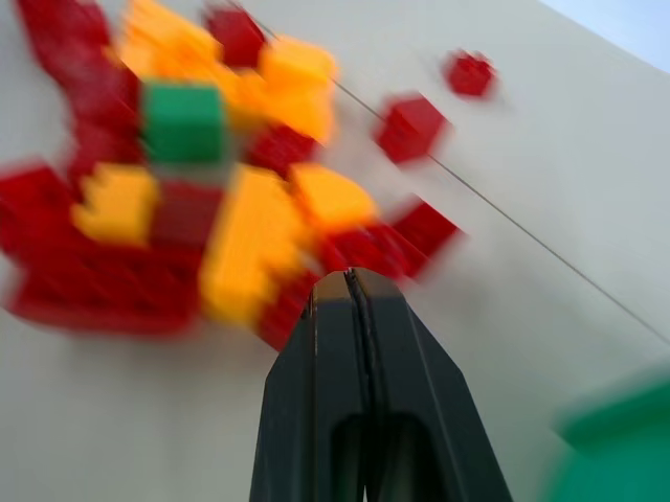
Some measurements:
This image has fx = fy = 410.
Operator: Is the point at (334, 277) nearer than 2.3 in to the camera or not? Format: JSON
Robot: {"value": false}
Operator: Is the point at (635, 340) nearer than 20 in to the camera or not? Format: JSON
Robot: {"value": true}
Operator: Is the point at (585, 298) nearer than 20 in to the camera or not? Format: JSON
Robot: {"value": true}
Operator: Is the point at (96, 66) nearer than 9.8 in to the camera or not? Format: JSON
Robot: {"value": true}
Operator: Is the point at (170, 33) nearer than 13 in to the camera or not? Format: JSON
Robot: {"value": true}
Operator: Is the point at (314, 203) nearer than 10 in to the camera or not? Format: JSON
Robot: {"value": true}
